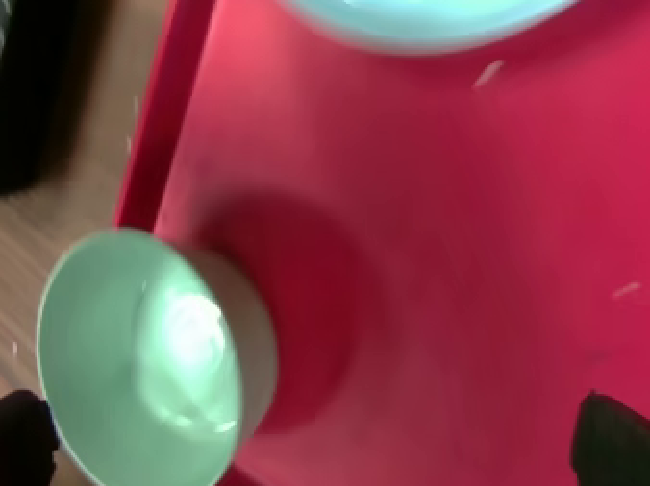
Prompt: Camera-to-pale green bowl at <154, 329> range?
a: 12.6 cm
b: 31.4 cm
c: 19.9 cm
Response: b

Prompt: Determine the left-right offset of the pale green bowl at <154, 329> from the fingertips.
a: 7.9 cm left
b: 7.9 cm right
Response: a

